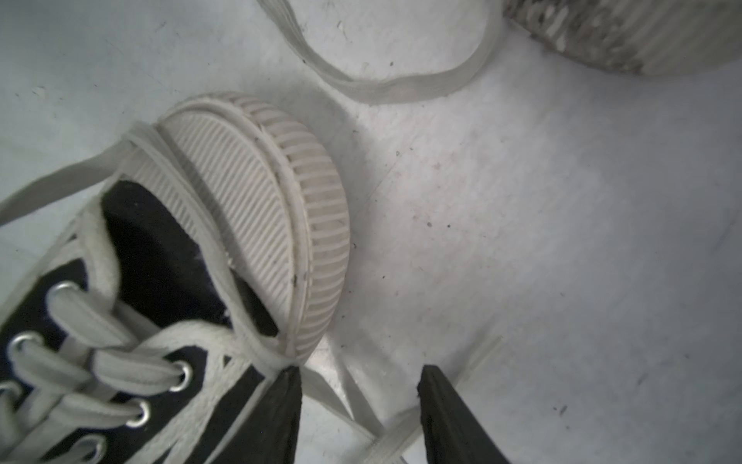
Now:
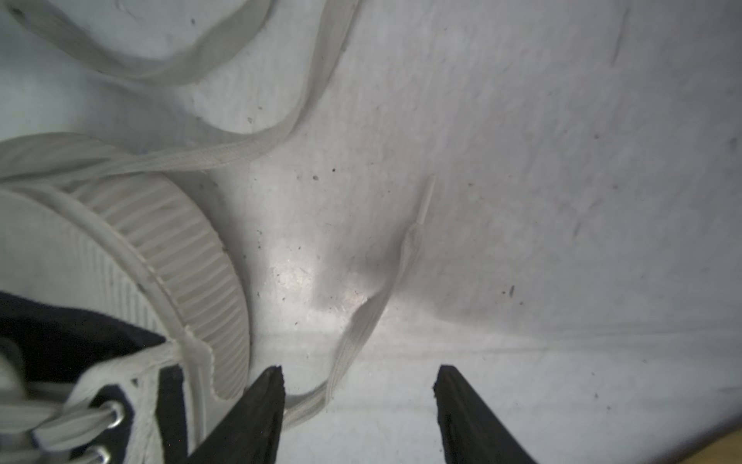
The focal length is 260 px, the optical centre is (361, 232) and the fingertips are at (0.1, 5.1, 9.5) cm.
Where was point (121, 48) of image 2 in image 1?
[321, 53]
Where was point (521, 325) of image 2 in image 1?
[559, 450]
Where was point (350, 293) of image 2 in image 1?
[409, 341]
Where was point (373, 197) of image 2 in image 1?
[472, 265]
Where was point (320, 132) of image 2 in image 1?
[452, 191]
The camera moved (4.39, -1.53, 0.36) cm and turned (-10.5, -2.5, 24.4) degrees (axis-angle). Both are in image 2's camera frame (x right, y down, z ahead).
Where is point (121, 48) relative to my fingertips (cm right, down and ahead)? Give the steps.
Match in image 1: (321, 53)
Lens distortion: small
With the camera's turn undone = (321, 53) rotated by (10.5, 2.5, -24.4) degrees = (236, 14)
Parallax in x = 236 − 121 = 115 px
Pixels from centre = 236 − 361 = -125 px
Depth = (focal length × move right − pixels from centre × move ahead) ÷ parallax = (260 × 4.39 − (-125) × 0.36) ÷ 115 = (1141.4 − (-45)) ÷ 115 = 1186.4 ÷ 115 = 10.3 cm
Right of the camera ≈ -9.5 cm
Down from the camera ≈ -6.8 cm
Offset = (right, down, depth) − fingertips = (-9.5, -6.8, 10.3) − (0.1, 5.1, 9.5) = (-9.6, -11.9, 0.8) cm
If I closed now, would that point be between the fingertips? no
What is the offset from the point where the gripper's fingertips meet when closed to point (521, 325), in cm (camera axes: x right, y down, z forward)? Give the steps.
Match in image 1: (559, 450)
Lens distortion: small
With the camera's turn undone = (559, 450) rotated by (10.5, 2.5, -24.4) degrees = (617, 294)
Parallax in x = 617 − 521 = 96 px
Pixels from centre = 617 − 361 = 256 px
Depth = (focal length × move right − pixels from centre × move ahead) ÷ parallax = (260 × 4.39 − 256 × 0.36) ÷ 96 = (1141.4 − 92.16) ÷ 96 = 1049.24 ÷ 96 = 10.9 cm
Right of the camera ≈ 6.7 cm
Down from the camera ≈ 3.7 cm
Offset = (right, down, depth) − fingertips = (6.7, 3.7, 10.9) − (0.1, 5.1, 9.5) = (6.6, -1.4, 1.4) cm
If I closed now, would that point be between the fingertips? no
